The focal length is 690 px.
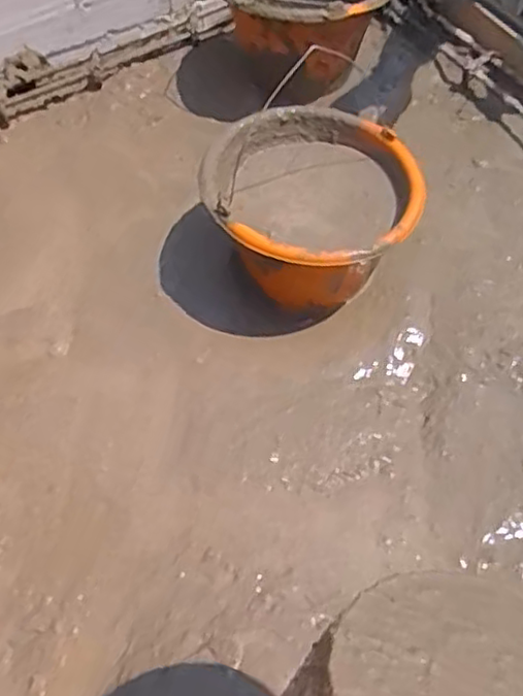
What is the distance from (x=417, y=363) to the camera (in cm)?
79.4

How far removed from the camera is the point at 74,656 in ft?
2.20

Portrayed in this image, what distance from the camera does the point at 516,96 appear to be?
3.236ft

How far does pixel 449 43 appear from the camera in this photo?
1.08 m

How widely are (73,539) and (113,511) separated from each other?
48 mm

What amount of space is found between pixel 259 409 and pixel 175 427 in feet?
0.31

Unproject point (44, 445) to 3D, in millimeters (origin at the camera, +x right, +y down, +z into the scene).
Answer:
(-247, 111, 803)

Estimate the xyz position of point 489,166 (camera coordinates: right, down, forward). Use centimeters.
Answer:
(32.3, -25.7, 94.6)

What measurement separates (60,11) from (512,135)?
73.0 cm

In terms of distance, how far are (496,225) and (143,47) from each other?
668 millimetres

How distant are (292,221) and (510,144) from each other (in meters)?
0.41

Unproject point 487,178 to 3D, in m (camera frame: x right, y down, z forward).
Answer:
(0.315, -0.236, 0.934)

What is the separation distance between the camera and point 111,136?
107.5 centimetres

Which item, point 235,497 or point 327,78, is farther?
point 327,78

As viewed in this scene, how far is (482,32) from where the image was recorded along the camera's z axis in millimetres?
1057

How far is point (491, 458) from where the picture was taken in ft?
2.36

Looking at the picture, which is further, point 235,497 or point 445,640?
point 235,497

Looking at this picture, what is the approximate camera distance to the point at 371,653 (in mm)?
255

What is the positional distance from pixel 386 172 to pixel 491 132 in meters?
0.28

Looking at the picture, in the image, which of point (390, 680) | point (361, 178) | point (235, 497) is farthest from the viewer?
point (361, 178)

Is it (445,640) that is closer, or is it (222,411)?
(445,640)

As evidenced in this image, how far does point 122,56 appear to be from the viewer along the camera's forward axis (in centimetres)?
112.7

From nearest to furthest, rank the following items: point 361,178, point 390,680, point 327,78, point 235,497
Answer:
point 390,680 < point 235,497 < point 361,178 < point 327,78
